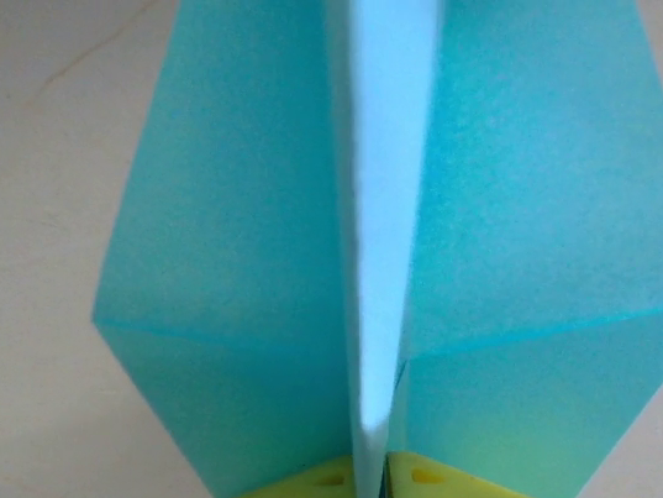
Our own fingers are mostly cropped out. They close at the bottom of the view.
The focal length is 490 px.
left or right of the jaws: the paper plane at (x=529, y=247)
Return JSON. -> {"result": "right"}
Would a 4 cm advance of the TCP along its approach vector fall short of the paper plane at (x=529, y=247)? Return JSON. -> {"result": false}
